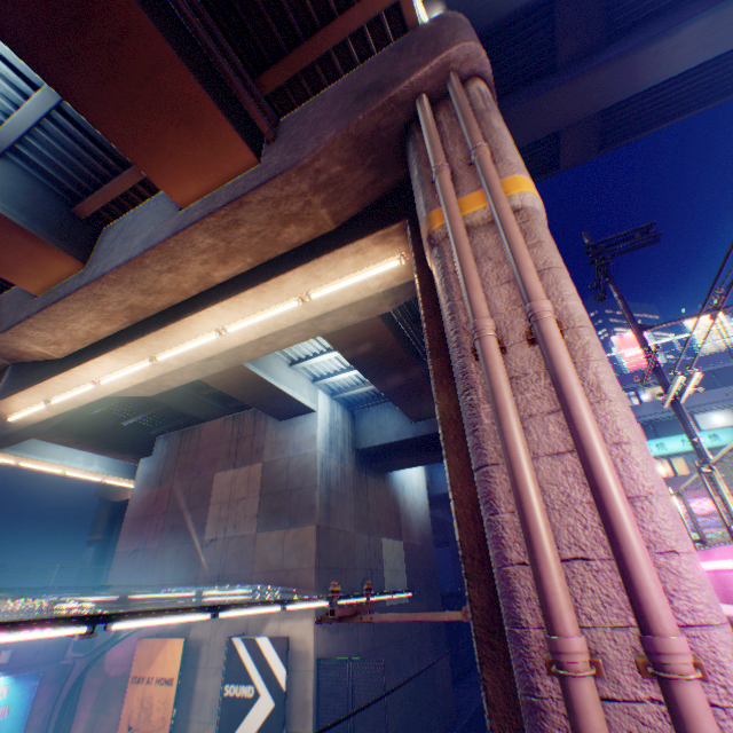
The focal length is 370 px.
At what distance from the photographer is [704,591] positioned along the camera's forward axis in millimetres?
2441

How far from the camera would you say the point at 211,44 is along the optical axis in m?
5.91

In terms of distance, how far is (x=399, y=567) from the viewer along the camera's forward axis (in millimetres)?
20172

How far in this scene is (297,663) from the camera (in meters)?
12.5

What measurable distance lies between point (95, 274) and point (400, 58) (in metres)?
7.85

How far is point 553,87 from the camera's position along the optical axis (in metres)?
20.7

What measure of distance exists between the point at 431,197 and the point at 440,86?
241 centimetres

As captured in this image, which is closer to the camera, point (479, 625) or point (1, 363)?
point (479, 625)

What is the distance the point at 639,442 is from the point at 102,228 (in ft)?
39.9

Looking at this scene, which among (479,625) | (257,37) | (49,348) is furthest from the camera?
(49,348)

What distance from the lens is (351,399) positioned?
19625mm

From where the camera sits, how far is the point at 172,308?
29.9ft

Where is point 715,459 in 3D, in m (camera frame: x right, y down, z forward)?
(5.66, 1.51, 5.95)

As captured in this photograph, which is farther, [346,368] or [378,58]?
[346,368]

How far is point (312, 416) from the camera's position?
55.7 feet

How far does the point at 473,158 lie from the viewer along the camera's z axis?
15.7ft

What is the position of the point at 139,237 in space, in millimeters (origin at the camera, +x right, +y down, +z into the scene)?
(-5118, -2900, 8250)

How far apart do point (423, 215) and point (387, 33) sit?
445 cm

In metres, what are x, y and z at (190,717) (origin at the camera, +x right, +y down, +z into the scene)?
(-6.38, 12.74, 13.30)

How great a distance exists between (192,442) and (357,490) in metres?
9.39

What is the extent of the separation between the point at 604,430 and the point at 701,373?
37.3 metres

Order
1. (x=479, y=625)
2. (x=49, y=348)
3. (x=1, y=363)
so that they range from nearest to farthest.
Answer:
(x=479, y=625) → (x=49, y=348) → (x=1, y=363)

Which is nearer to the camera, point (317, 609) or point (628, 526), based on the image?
point (628, 526)
